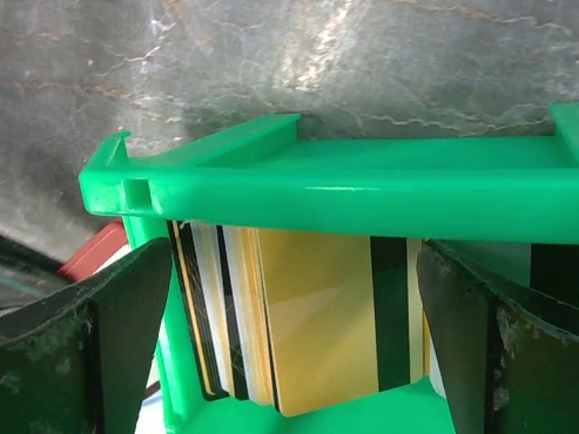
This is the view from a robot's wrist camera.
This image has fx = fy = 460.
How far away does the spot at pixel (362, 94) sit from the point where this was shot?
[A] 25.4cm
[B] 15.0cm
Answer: [B]
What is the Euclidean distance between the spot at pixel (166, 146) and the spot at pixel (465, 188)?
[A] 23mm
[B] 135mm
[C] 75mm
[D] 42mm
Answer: [B]
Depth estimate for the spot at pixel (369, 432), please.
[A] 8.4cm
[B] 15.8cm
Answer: [B]
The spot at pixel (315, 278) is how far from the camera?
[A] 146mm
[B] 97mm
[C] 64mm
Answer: [A]
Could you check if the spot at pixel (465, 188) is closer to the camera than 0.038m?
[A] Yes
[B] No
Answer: [B]
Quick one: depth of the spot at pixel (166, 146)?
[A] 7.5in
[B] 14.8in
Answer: [A]
